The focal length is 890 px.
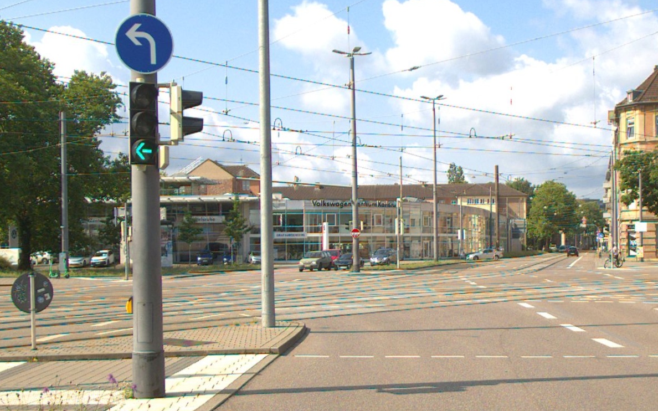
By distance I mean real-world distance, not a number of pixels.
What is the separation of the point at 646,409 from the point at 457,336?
779 centimetres

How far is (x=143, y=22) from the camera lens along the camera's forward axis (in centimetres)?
951

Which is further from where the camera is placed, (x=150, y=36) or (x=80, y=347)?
(x=80, y=347)

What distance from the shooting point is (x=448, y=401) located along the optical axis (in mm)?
9206

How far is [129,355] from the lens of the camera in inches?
520

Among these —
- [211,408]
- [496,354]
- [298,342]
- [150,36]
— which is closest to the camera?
[211,408]

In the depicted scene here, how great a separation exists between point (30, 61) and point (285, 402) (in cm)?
7194

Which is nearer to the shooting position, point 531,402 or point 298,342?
point 531,402

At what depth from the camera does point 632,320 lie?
2000 centimetres

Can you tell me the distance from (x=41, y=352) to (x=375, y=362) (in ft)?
16.5

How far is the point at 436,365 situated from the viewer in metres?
12.3

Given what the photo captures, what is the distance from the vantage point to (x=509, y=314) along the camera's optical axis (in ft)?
69.7

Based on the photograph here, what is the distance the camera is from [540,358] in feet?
43.5

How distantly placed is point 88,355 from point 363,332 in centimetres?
577

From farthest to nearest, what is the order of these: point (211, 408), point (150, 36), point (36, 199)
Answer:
point (36, 199), point (150, 36), point (211, 408)

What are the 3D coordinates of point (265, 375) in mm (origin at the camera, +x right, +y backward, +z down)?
(-796, -11167, 2028)

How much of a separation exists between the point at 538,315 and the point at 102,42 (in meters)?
14.5

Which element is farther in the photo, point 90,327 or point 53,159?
point 53,159

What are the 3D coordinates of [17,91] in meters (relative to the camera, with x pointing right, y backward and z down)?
(-23.07, -68.38, -8.06)

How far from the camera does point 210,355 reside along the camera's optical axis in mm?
13197

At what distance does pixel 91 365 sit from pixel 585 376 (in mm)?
6759

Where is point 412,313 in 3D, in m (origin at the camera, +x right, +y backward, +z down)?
(2.03, -21.70, 2.52)

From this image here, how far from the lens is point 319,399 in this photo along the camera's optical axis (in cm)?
934
